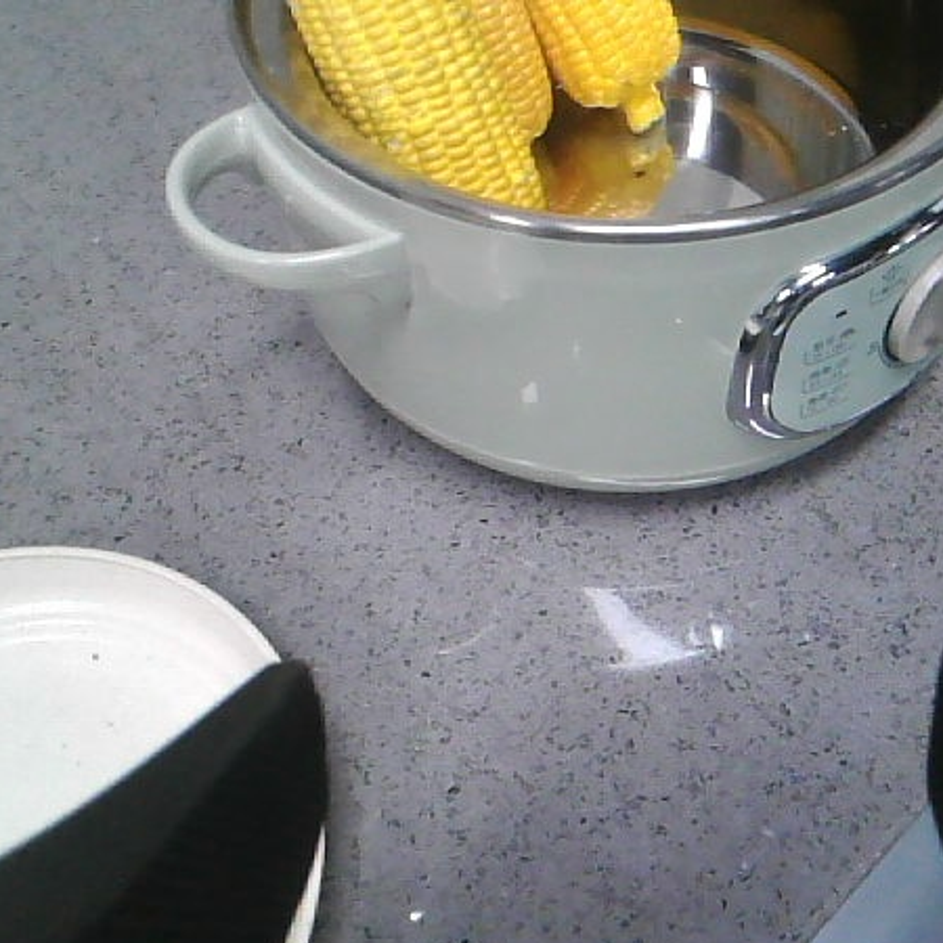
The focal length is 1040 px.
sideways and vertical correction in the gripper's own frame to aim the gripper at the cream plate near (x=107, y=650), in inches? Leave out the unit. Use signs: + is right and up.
-6.2, -4.0
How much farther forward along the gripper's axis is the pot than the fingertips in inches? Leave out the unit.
6.7
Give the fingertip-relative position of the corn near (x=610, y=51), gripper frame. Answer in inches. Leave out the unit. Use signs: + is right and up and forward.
+0.0, +2.8, +10.9
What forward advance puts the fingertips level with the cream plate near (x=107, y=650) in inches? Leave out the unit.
7.1
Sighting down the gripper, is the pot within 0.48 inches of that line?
Nope
